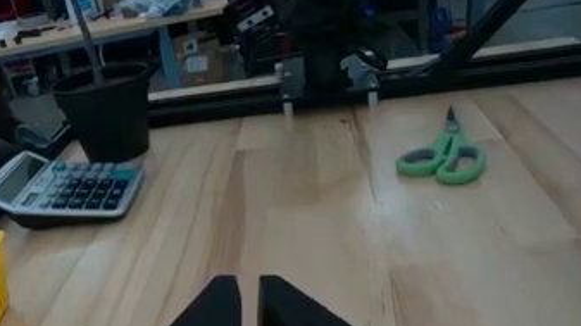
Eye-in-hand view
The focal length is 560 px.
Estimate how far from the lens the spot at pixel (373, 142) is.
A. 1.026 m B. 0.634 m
B

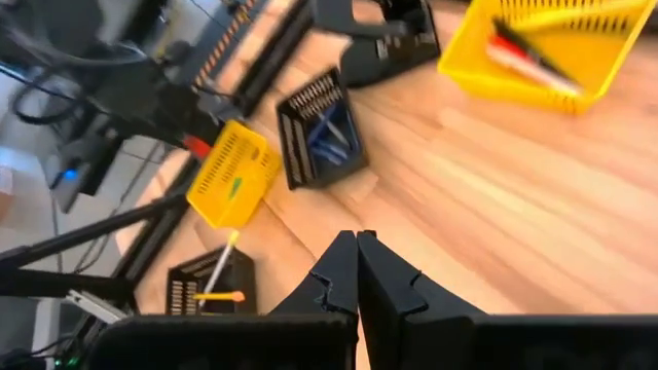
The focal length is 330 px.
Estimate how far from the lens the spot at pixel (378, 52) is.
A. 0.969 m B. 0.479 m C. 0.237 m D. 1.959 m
B

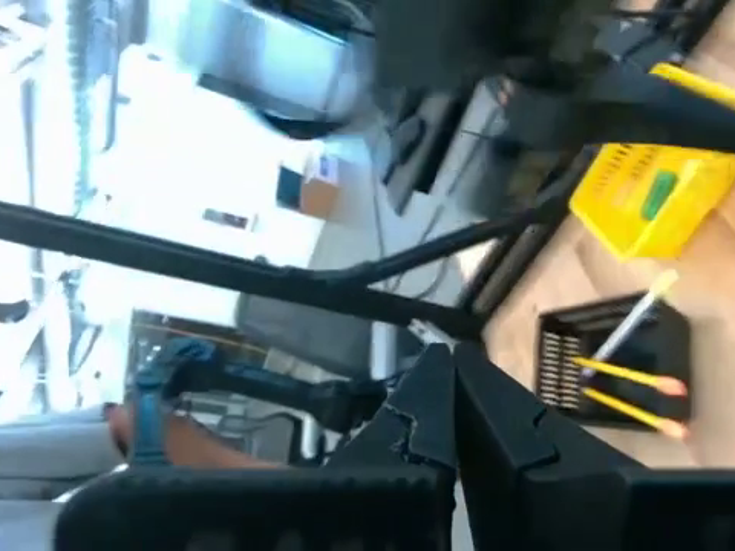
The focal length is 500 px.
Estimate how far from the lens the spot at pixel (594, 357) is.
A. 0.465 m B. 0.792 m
A

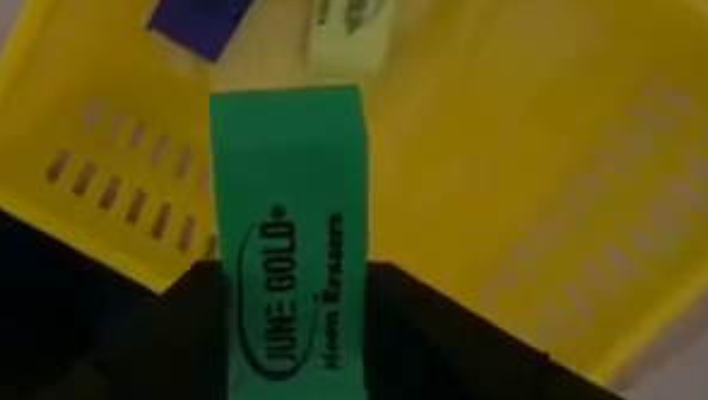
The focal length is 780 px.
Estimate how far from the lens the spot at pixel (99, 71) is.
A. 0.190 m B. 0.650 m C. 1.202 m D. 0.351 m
A

